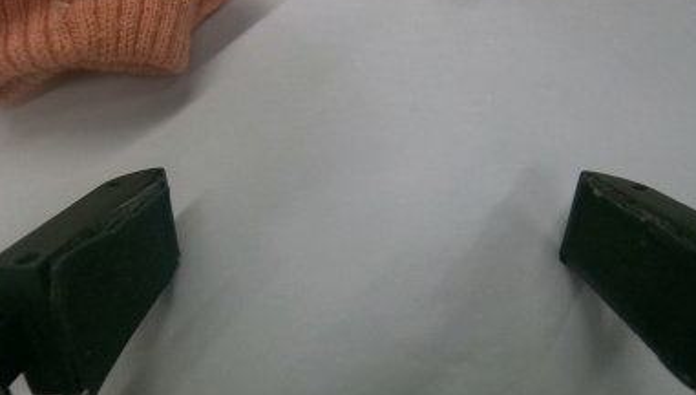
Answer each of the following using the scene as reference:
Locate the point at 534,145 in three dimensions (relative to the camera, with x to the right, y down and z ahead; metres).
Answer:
(0.059, -0.017, 0.125)

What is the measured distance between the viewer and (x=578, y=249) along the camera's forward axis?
0.271ft

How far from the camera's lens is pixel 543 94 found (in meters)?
0.134

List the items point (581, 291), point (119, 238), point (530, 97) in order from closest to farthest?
point (119, 238)
point (581, 291)
point (530, 97)

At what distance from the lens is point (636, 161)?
12.5cm

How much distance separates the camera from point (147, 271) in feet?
0.258

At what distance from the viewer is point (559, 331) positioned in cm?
10.2

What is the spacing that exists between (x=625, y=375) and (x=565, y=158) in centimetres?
6.2

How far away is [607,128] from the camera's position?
12.9cm

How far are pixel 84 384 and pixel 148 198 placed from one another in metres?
0.035

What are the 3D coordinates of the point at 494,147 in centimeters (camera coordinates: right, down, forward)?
(4.6, -1.6, 12.4)

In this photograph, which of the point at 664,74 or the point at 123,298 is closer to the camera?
the point at 123,298

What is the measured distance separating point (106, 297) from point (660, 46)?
7.46 inches

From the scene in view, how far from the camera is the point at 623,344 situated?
0.093 m

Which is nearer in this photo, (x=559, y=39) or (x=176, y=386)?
(x=176, y=386)

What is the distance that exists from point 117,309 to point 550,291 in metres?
0.100

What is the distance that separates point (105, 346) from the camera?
0.066 metres

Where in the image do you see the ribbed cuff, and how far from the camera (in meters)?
(73, 30), 0.103 meters
